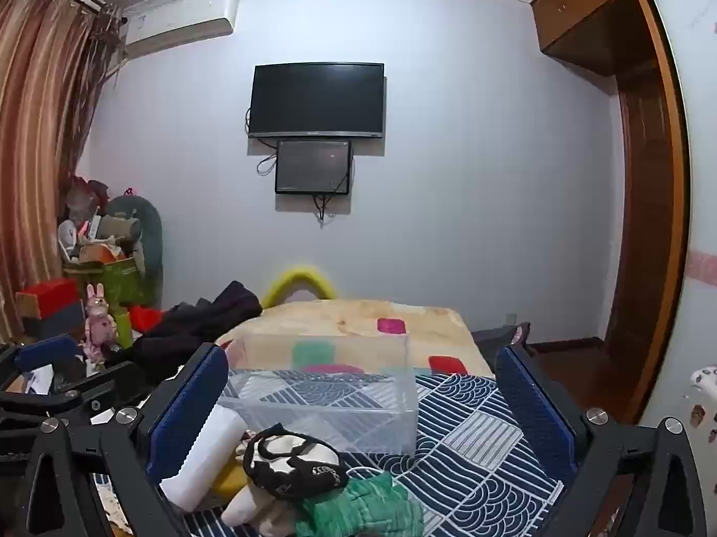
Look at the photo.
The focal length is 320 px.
would the smaller screen be more than 0.2 metres across Yep.
The dark television and the green cloth: which of them is farther from the lens? dark television
camera to the smaller screen distance pls
In m, please. Just the number. 1.58
